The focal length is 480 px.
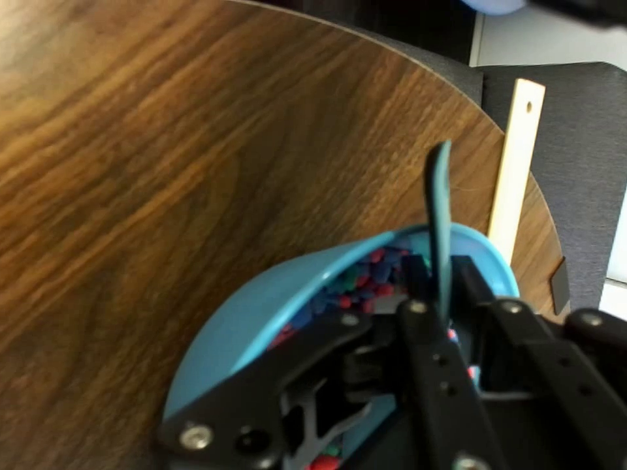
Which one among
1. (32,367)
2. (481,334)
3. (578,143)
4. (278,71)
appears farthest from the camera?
(578,143)

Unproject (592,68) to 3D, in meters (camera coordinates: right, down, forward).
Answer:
(0.762, -0.457, 1.261)

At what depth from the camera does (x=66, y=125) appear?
0.458ft

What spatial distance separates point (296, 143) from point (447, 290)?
85 mm

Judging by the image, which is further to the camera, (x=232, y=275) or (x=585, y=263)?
(x=585, y=263)

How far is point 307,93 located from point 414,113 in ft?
0.219

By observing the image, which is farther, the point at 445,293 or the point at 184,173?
the point at 184,173

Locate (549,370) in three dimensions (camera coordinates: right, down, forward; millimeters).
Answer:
(46, 27, 90)

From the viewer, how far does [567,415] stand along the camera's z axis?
3.08 inches

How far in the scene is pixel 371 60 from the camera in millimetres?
206

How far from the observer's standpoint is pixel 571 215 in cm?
125.6

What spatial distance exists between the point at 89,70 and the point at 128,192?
36 mm

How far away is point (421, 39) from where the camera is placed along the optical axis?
152.7 centimetres

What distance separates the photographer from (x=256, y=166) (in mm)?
182

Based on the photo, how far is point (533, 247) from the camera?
349 mm

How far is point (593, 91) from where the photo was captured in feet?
4.033

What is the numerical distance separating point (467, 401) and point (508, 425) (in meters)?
0.011

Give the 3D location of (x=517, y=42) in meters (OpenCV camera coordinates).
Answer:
(0.667, -0.629, 1.523)

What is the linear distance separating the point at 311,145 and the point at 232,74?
0.143 ft

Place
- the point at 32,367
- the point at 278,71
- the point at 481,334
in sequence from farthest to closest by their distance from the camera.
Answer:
1. the point at 278,71
2. the point at 32,367
3. the point at 481,334

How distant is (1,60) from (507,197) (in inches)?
10.54

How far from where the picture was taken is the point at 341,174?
210mm
